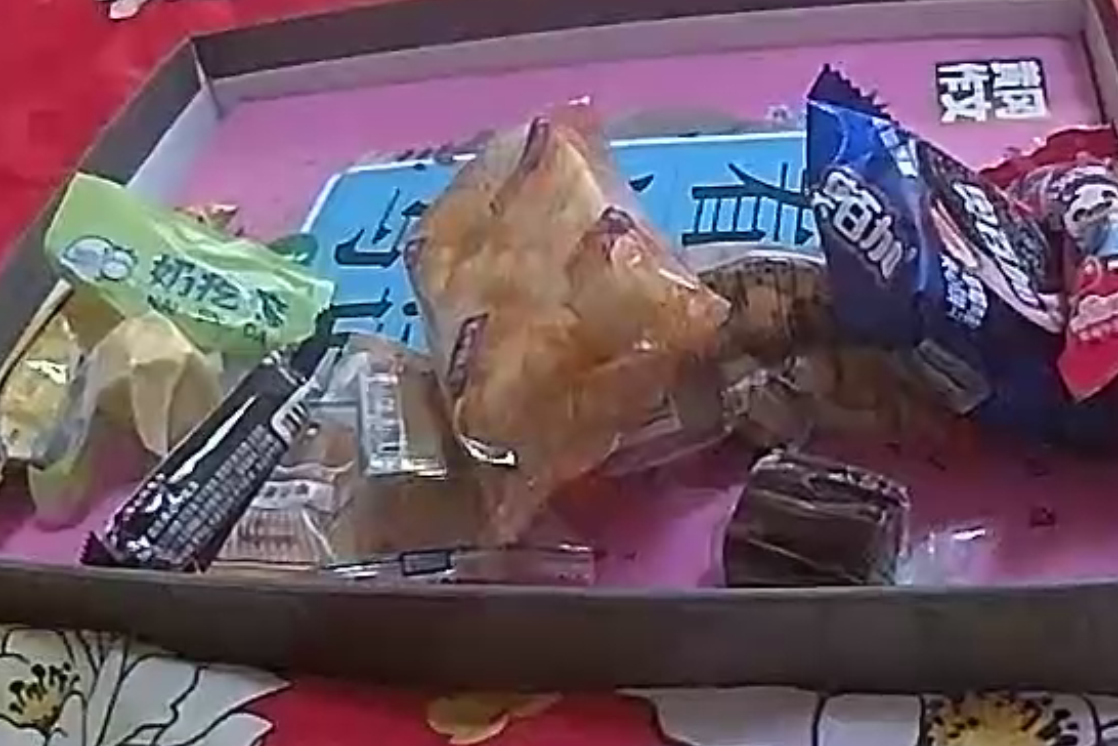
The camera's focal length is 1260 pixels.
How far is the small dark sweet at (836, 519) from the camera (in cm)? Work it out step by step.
True span ~ 3.1 cm
Opposite edges: (729, 519), (908, 519)
Span in the image = 908 - 729 = 179 px
Distance = focal length * true span / span in the image = 1260 * 3.1 / 179 = 21.8 cm
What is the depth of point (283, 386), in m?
0.267
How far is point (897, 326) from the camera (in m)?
0.219
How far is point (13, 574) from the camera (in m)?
0.238
